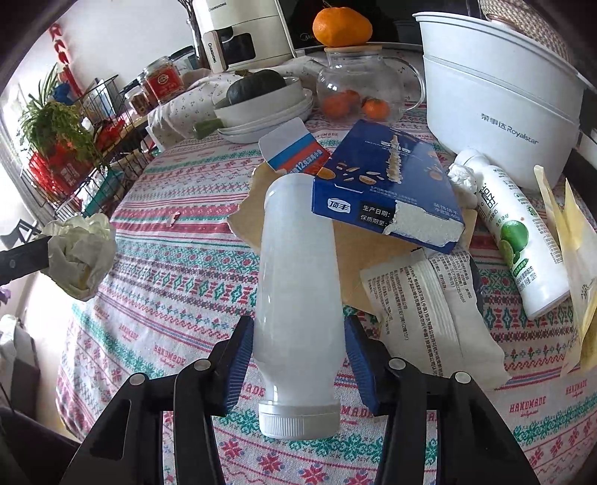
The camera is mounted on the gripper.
Any idea how far the flat white sachet at column 429, row 310 is from the white plastic bottle at column 299, row 284? Give it in centimeters. Roughly is fine. Say it as you would aloud.
Seven centimetres

Quick one: depth of the white plastic bottle at column 299, row 284? Give it in centimeters. Roughly is fine. Say it as you would aloud.
Eleven centimetres

What distance is the blue cardboard snack box at column 388, row 179 from the camera at? Give it in centimeters. Roughly is fine. Say it as you would aloud.
Twelve centimetres

What's the camera depth reading for the flat white sachet at column 429, row 310? Give it in centimeters. Roughly is fine. Say it as you would aloud.
Eleven centimetres

Give me the range from the camera to the dark green squash at column 258, row 84. Give it in centimeters. Roughly is fine. Say it as you would aloud.
Twenty-seven centimetres

